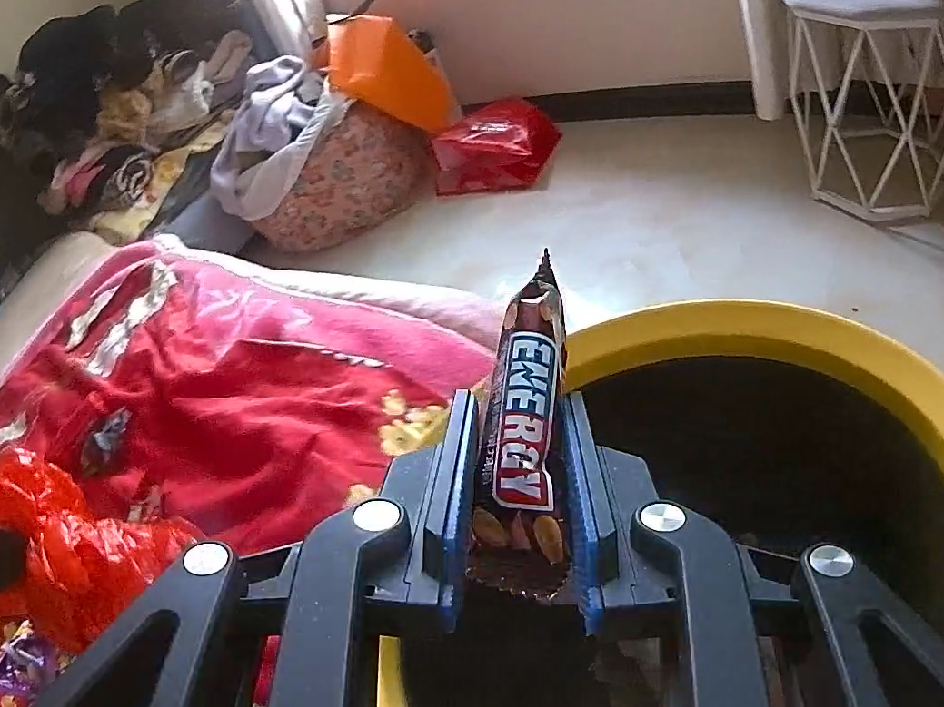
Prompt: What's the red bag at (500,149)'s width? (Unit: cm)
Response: 36.4 centimetres.

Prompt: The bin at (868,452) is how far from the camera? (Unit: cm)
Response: 20.9 centimetres.

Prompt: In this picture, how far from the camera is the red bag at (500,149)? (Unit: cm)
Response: 145.8 centimetres.

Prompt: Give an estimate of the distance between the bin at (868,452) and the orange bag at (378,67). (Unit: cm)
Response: 147.0 centimetres.

